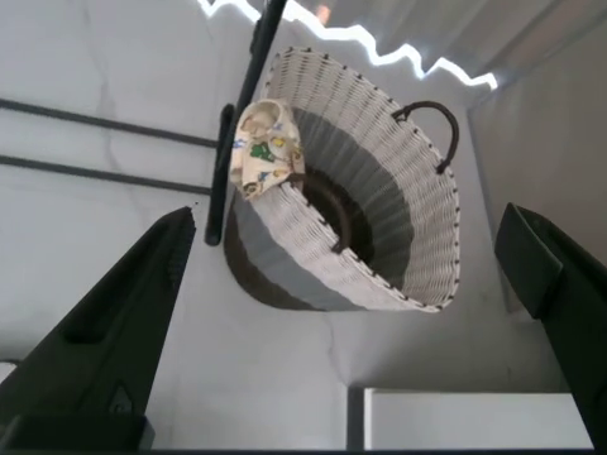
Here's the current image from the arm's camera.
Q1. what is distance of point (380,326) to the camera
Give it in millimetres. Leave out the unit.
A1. 1098

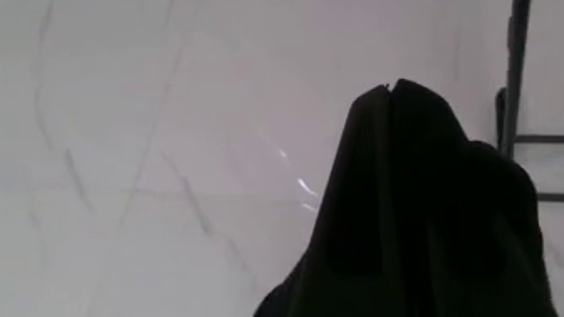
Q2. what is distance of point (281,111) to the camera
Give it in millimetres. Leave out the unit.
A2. 1405

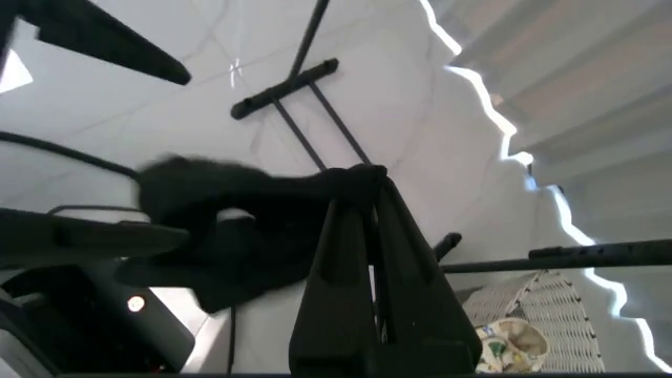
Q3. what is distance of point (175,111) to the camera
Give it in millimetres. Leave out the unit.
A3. 948

